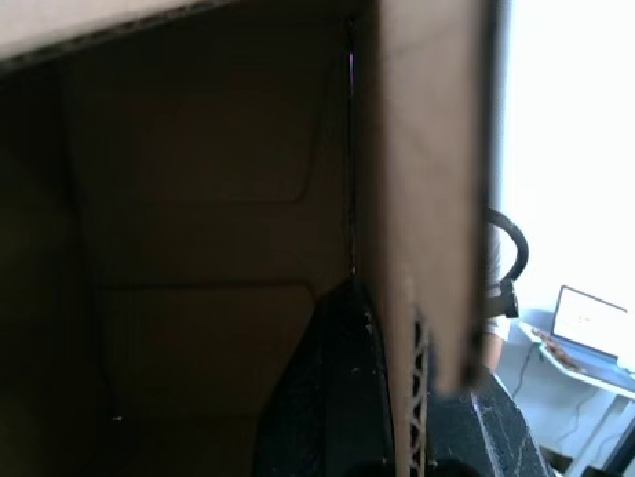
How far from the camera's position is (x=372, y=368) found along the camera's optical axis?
0.069 m

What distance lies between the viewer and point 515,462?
6.1cm

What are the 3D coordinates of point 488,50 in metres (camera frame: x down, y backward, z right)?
(-0.015, -0.044, 0.014)

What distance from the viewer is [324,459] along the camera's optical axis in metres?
0.061

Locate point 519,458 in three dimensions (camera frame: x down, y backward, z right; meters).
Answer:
(0.025, -0.061, 0.023)

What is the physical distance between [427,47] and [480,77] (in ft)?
0.040

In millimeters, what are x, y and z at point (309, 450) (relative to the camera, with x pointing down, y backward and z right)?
(25, -62, -1)

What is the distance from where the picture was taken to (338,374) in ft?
0.223

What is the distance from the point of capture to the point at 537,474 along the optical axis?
0.060 m

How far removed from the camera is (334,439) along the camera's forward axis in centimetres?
6.2

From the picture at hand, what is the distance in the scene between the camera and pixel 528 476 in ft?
0.196

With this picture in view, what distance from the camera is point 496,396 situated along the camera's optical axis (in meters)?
0.066

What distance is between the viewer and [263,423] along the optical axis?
0.064 metres
